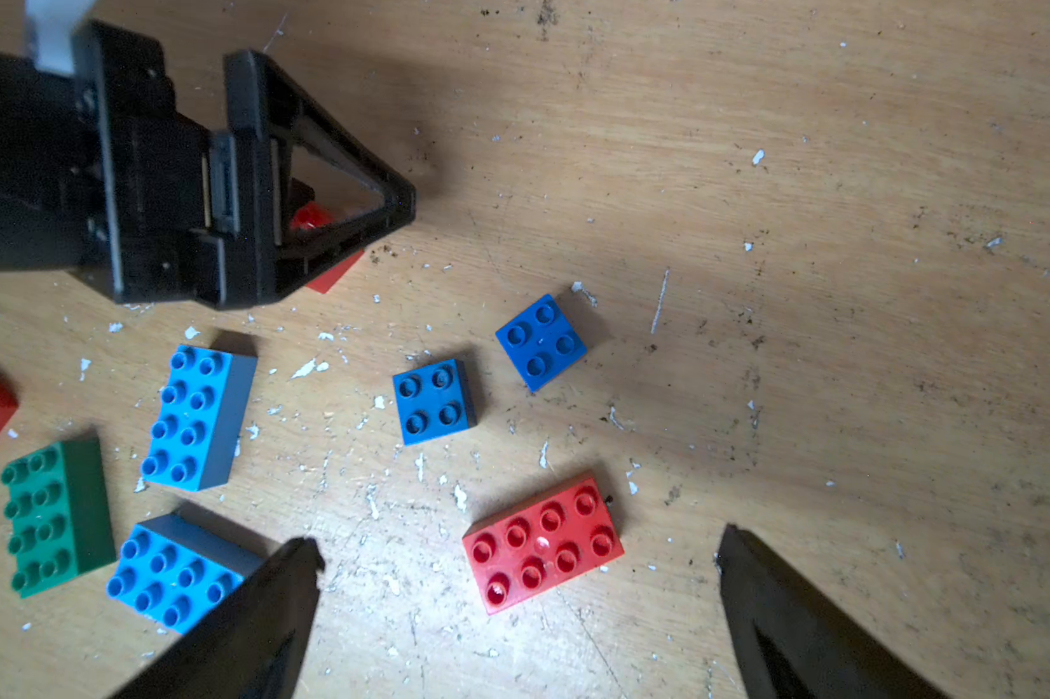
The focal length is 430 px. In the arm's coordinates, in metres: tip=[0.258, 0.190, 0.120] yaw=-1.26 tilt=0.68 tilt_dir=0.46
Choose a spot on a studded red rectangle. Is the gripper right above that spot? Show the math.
Studded red rectangle: at (546, 541)
Where the gripper would land: (534, 482)
Gap right in the picture ≈ 0.006 m
Gap up in the picture ≈ -0.019 m
Picture right, in the arm's axes = (cos(yaw), sin(yaw)) = (cos(-1.26), sin(-1.26)) = (0.306, -0.952)
Picture up, in the arm's axes = (-sin(yaw), cos(yaw)) = (0.952, 0.306)
Move = gap right × picture right + gap up × picture up = 0.006 × (0.306, -0.952) + (-0.019) × (0.952, 0.306) = (-0.016, -0.012) m
New position = tip + move = (0.258, 0.190) + (-0.016, -0.012) = (0.242, 0.178) m
Distance to move = √((-0.016)² + (-0.012)²) = 0.02000 m
Lined up (within 0.02 m)? 0.02000 ≥ 0.02, so no
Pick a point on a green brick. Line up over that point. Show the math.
Green brick: at (58, 515)
Where the gripper would land: (534, 482)
Gap right in the picture ≈ -0.235 m
Gap up in the picture ≈ -0.019 m
Picture right, in the arm's axes = (cos(yaw), sin(yaw)) = (cos(-1.26), sin(-1.26)) = (0.306, -0.952)
Picture up, in the arm's axes = (-sin(yaw), cos(yaw)) = (0.952, 0.306)
Move = gap right × picture right + gap up × picture up = -0.235 × (0.306, -0.952) + (-0.019) × (0.952, 0.306) = (-0.090, 0.218) m
New position = tip + move = (0.258, 0.190) + (-0.090, 0.218) = (0.168, 0.408) m
Distance to move = √((-0.090)² + 0.218²) = 0.236 m
Lined up to begin with (within 0.02 m)? 0.236 ≥ 0.02, so no
